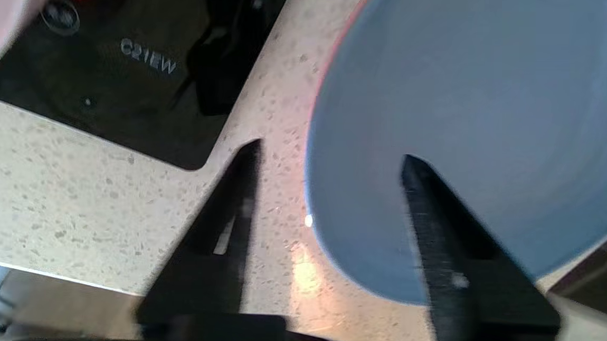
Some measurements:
From the lens, the point at (161, 44) is about 13.6 centimetres away.
From the lens, the point at (232, 34) is about 13.9 centimetres away.
From the lens, the point at (142, 256) is about 19.5 centimetres away.
From the lens, the point at (161, 300) is about 7.3 centimetres away.
